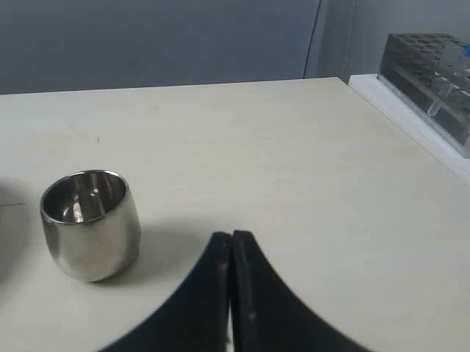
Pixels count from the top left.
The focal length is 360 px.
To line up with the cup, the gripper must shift left.
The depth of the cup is 10.7 inches.
